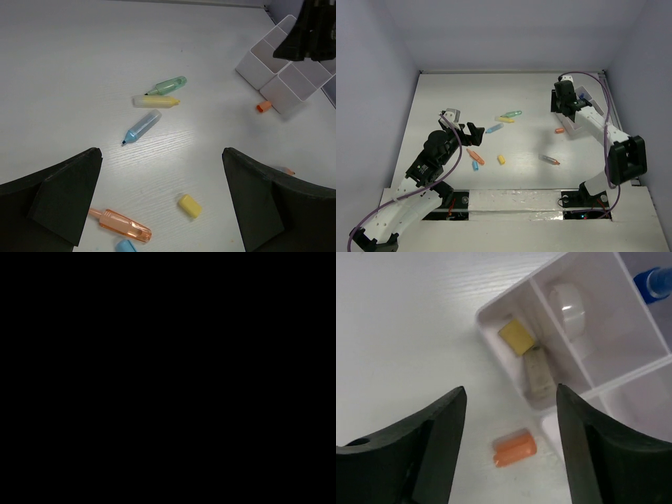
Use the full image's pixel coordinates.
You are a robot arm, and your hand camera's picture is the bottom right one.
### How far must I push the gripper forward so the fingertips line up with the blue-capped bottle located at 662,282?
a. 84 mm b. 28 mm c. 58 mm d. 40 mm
c.

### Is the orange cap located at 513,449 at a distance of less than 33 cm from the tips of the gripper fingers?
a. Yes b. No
a.

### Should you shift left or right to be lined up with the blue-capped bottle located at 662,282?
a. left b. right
b.

